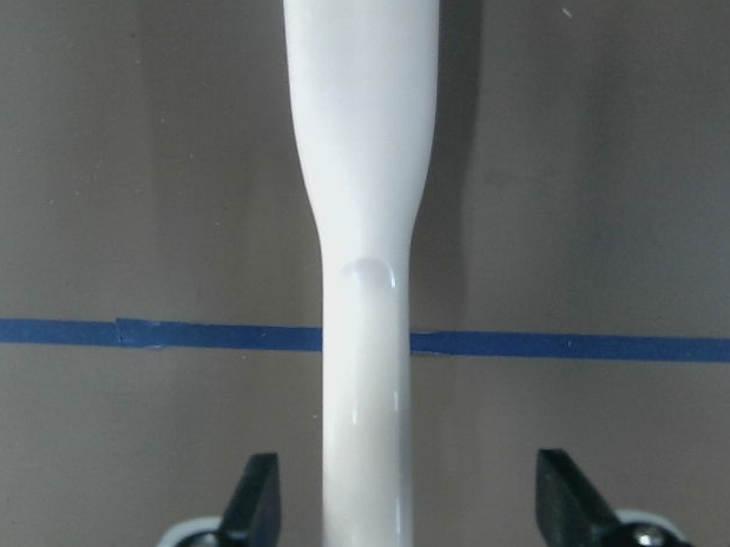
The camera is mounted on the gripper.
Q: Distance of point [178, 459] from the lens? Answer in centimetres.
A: 22.1 cm.
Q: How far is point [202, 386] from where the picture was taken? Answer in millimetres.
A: 213 mm.
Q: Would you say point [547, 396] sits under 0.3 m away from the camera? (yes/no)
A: Yes.
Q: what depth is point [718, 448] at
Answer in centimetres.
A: 22.0 cm.
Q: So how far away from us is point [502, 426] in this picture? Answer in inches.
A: 8.6 in.
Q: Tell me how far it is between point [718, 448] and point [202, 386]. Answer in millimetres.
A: 210 mm.
